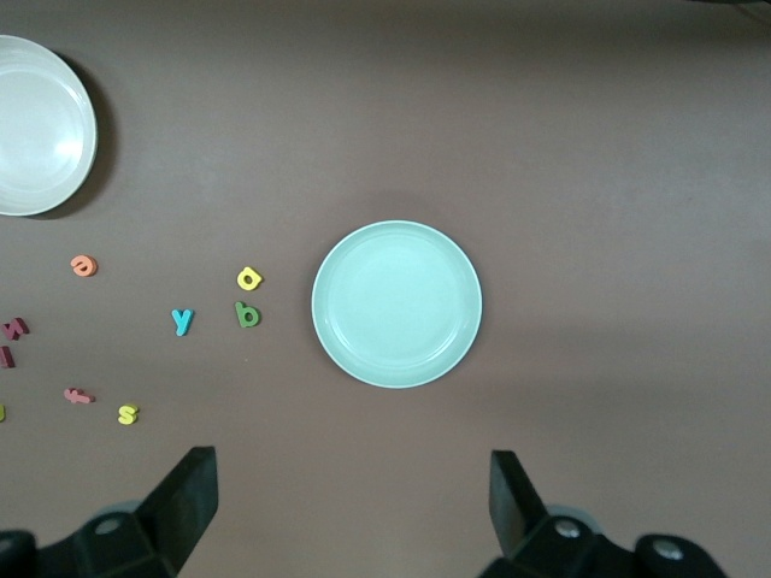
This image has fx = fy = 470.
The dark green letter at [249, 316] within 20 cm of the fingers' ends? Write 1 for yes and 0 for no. 0
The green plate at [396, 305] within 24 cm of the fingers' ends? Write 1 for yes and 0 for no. 0
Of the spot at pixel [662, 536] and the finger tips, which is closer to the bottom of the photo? the spot at pixel [662, 536]
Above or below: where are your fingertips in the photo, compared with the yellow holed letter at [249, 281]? below
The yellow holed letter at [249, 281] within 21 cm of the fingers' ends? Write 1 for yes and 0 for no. 0
